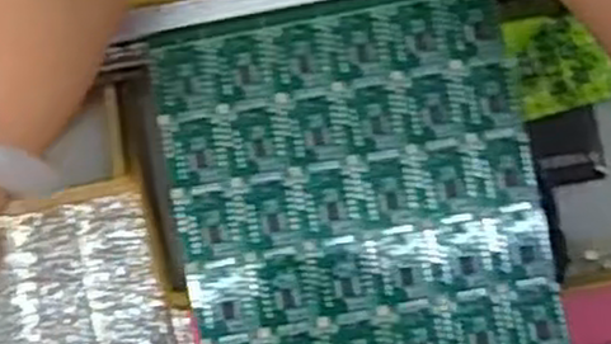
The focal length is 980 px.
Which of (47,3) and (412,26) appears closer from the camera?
(47,3)

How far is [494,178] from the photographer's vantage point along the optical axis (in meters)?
0.363

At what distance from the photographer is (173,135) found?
1.187ft

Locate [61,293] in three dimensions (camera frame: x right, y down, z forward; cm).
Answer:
(-11.4, 5.7, 44.8)

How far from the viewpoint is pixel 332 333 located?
35.4 centimetres

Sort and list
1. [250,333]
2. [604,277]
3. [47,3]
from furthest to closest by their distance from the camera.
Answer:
1. [604,277]
2. [250,333]
3. [47,3]

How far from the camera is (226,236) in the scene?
358mm

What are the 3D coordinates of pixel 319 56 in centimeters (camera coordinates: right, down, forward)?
(0.5, -4.3, 36.7)

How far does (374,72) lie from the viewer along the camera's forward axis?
1.202ft

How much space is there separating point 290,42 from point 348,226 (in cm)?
7.2

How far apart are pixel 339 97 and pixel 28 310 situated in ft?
0.612

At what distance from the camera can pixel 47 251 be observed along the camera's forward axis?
0.450 m

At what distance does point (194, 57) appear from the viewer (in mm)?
365

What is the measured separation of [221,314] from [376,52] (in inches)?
4.44

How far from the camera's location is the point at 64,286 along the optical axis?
448 millimetres

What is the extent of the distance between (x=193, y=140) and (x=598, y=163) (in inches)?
7.43

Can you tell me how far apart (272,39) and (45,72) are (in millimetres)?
113

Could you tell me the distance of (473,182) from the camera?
1.191 ft

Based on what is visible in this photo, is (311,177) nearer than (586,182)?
Yes

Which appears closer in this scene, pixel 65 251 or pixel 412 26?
pixel 412 26

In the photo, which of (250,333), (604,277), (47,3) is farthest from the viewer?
(604,277)

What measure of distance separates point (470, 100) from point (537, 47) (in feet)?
0.300

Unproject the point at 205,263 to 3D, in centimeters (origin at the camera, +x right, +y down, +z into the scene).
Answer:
(-3.7, 3.4, 35.6)
